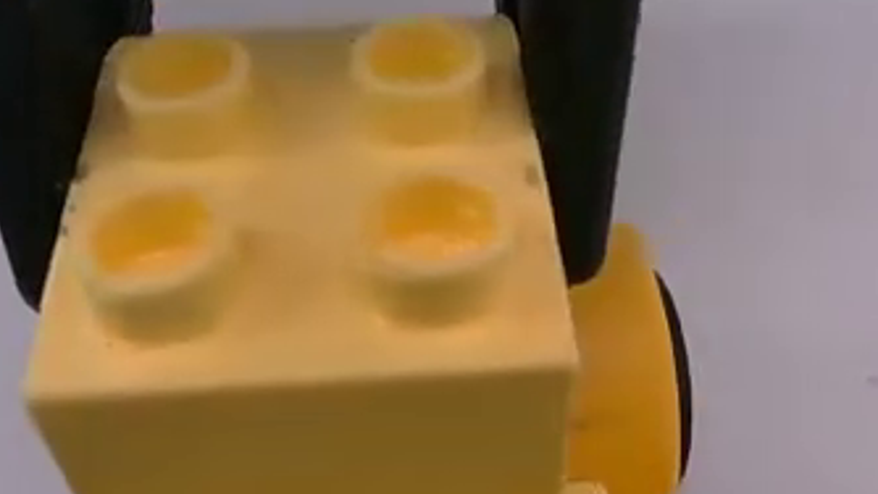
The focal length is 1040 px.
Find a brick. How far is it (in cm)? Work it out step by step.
Location: (306, 448)
Opposite edges: (42, 302), (561, 269)
Apparent span = √((561 - 42)² + (302 - 269)²) = 520 px
Actual span ≈ 3.4 cm
Distance = focal length · actual span / apparent span = 1040 · 3.4 / 520 = 6.8 cm
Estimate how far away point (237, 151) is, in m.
0.074
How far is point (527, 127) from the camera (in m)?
0.075
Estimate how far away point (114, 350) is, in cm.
6.6
